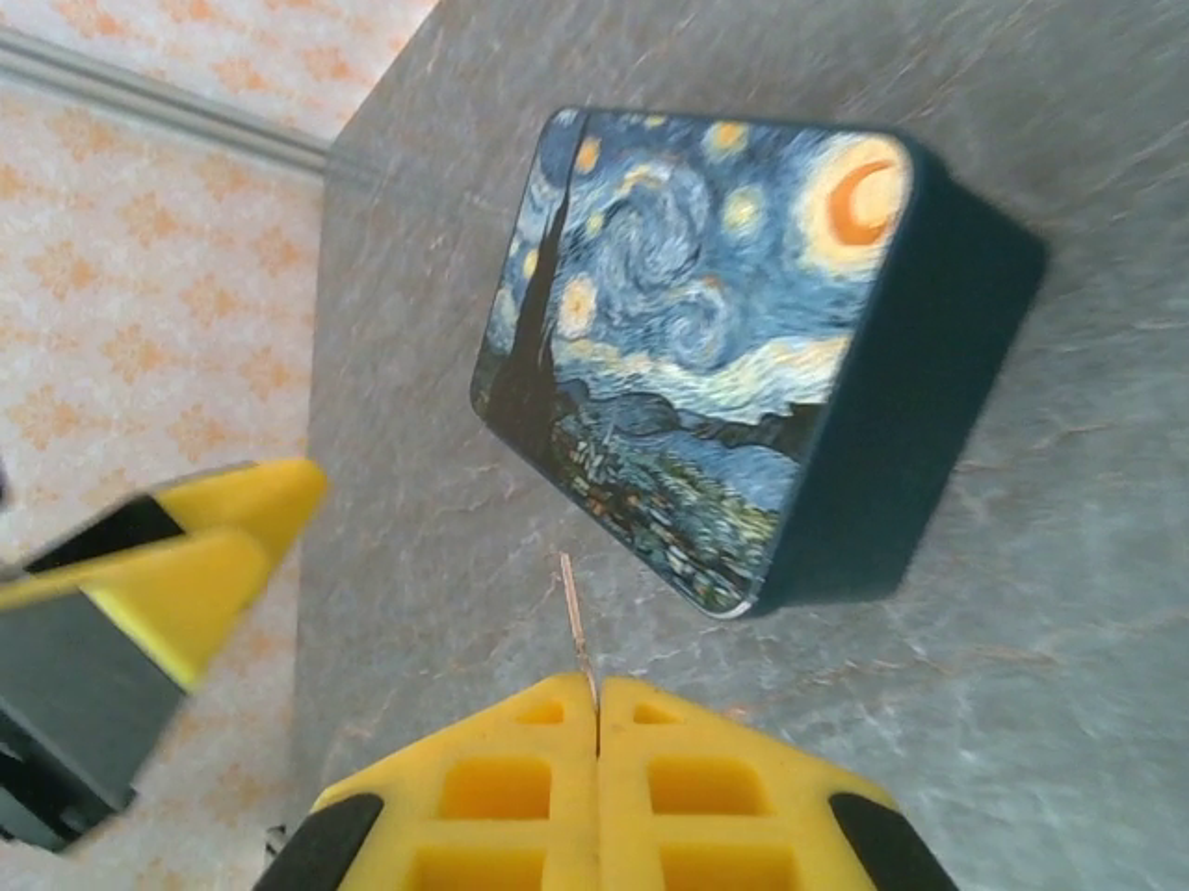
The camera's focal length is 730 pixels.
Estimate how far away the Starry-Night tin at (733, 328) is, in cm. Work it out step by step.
Physical size ≈ 12.7 cm
Opposite edges: (631, 548), (828, 126)
Size in pixels = √((828 - 631)² + (548 - 126)²) = 466 px
Depth = focal length × physical size / size in pixels = 730 × 12.7 / 466 = 19.9 cm
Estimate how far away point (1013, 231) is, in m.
0.19
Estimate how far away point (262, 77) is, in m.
0.72
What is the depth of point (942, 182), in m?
0.17
